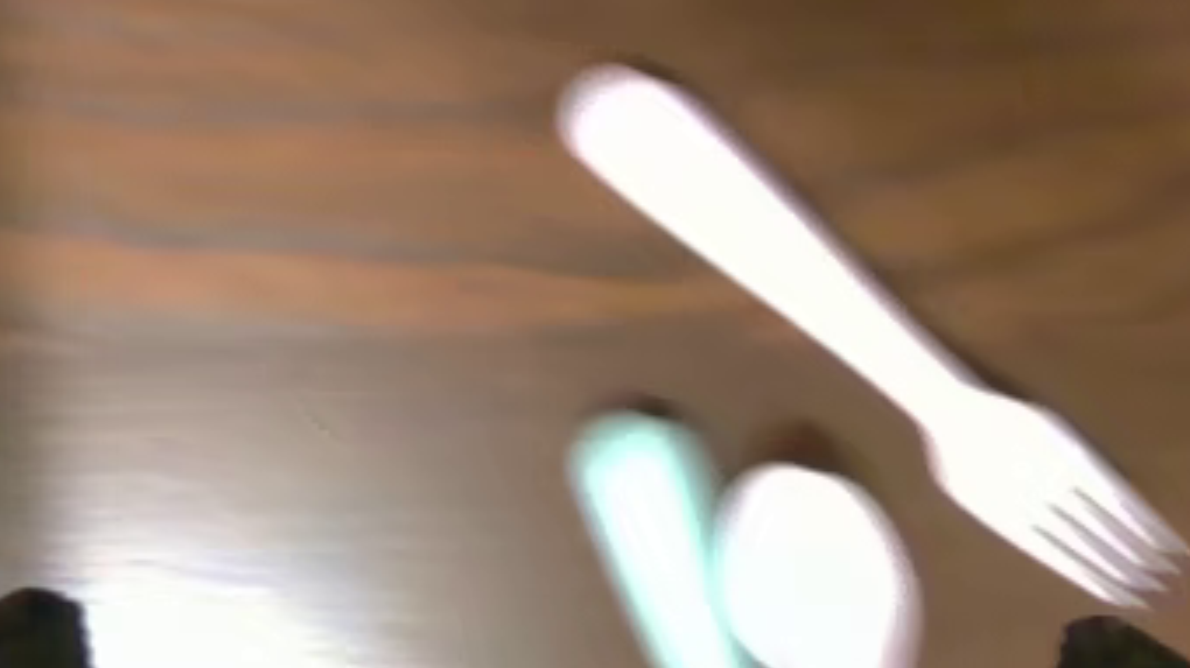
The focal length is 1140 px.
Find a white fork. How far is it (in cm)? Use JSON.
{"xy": [1016, 470], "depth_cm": 25.5}
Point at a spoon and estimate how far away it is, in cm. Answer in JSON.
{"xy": [817, 575], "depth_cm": 25.0}
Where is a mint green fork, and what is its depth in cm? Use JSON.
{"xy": [645, 480], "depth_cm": 24.7}
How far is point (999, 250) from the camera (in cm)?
25.3
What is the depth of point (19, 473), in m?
0.234
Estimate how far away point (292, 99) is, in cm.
23.5
